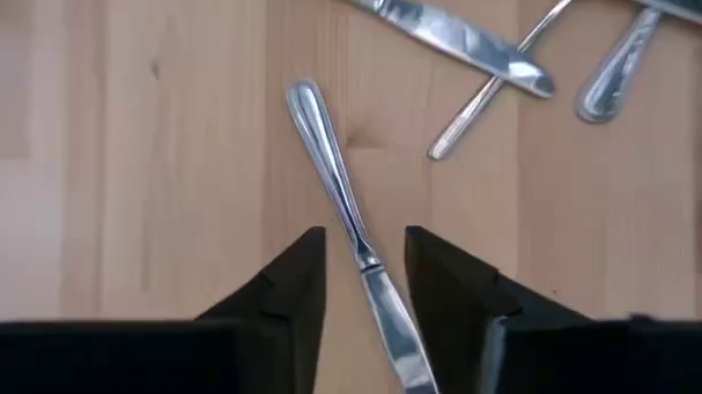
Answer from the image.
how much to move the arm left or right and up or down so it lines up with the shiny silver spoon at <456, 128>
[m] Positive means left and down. (-0.057, -0.012)
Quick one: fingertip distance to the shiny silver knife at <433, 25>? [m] 0.149
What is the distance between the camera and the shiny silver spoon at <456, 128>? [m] 0.205
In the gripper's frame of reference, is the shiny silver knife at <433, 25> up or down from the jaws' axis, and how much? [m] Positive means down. -0.065
